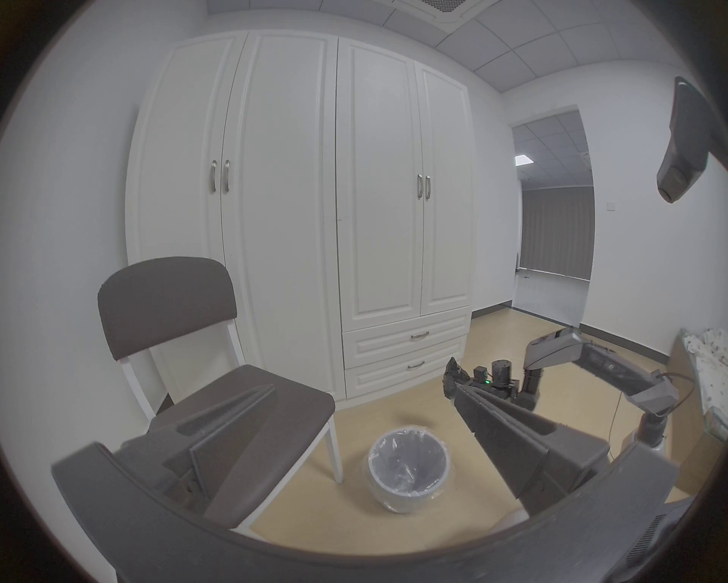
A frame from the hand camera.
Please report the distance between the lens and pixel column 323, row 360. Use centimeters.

79.7 cm, roughly.

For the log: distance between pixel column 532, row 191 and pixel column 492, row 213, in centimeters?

Roughly 545.8 cm in a straight line.

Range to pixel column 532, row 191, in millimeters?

Close to 4621 mm.

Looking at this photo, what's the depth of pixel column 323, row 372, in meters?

That's 0.811 m.

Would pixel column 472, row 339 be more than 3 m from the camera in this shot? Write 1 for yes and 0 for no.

0

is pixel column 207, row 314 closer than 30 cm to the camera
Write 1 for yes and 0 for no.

0

